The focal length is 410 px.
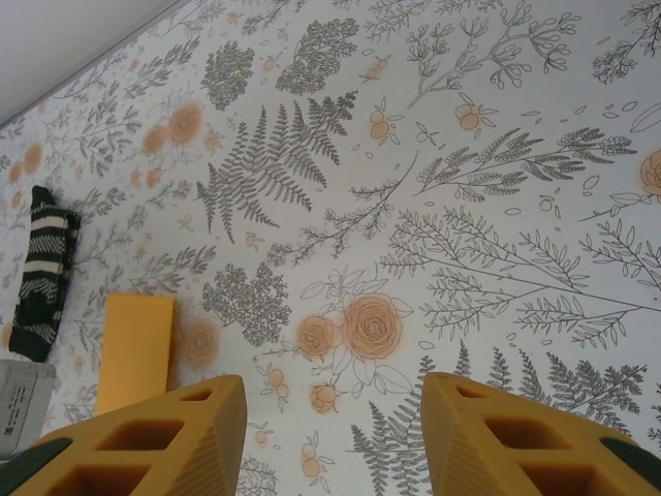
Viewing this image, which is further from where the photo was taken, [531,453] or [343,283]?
[343,283]

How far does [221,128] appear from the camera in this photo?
344 millimetres

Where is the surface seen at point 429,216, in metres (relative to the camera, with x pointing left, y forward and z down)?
(-0.059, 0.247, -0.019)

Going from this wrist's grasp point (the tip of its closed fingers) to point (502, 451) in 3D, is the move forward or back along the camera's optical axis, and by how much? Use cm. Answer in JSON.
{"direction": "back", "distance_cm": 3.3}

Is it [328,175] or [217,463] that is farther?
[328,175]

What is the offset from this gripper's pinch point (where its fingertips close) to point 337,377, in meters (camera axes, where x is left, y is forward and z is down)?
(-0.003, 0.167, 0.049)

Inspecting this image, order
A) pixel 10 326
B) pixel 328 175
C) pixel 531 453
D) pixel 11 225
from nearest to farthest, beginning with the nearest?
1. pixel 531 453
2. pixel 328 175
3. pixel 10 326
4. pixel 11 225

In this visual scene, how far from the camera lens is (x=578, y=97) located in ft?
0.71

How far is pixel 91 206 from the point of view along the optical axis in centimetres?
41.9

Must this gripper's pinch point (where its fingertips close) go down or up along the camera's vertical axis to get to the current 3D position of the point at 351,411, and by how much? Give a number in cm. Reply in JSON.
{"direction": "down", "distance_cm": 6.8}

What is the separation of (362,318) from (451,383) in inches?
6.86

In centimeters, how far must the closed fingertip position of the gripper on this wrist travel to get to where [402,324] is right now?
15.8

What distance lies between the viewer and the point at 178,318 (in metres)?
0.34

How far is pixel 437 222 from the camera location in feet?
0.80

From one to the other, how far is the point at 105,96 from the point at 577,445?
0.51 m

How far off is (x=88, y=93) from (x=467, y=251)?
451 millimetres

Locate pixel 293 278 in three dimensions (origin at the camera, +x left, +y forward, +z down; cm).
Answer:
(2.6, 28.7, 2.2)

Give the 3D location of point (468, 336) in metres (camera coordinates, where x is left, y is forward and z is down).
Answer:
(-0.076, 0.226, 0.050)

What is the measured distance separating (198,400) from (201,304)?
0.26 metres

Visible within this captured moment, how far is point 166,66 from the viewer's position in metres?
0.39

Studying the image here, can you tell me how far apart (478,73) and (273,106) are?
0.15m

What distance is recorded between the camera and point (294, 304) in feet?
0.93

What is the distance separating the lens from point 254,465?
11.01 inches

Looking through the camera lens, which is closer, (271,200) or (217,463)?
(217,463)

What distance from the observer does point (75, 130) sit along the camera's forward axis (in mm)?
455

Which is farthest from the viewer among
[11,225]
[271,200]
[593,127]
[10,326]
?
[11,225]

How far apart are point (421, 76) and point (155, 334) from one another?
279 mm
